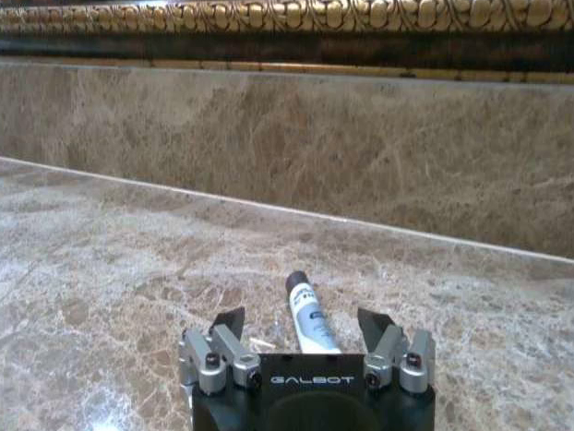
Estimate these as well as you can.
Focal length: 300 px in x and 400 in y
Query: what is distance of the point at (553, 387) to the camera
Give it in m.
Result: 0.197 m.
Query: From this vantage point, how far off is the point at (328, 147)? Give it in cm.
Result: 32.3 cm.
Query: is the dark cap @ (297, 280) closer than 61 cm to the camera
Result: Yes.
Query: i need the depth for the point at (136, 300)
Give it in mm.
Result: 272 mm.
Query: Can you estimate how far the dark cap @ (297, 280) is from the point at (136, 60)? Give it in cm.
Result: 29.9 cm.
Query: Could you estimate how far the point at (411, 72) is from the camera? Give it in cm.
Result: 27.6 cm.
